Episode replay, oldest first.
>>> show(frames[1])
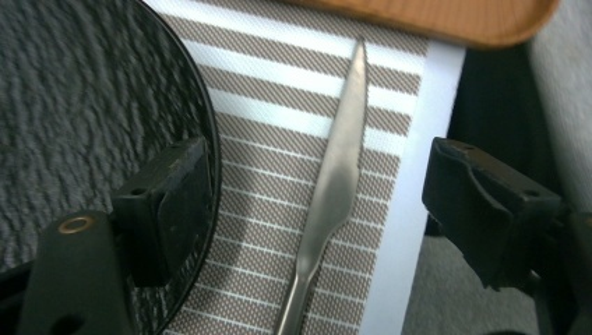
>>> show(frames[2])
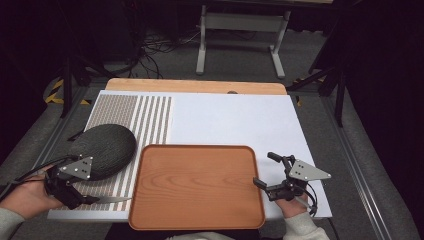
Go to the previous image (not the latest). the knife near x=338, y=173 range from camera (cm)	15.3
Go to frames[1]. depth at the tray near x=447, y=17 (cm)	15.7
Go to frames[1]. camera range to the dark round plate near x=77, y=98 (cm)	15.0
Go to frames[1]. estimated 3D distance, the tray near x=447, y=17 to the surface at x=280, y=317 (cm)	17.7
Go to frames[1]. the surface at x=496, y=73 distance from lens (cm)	22.7
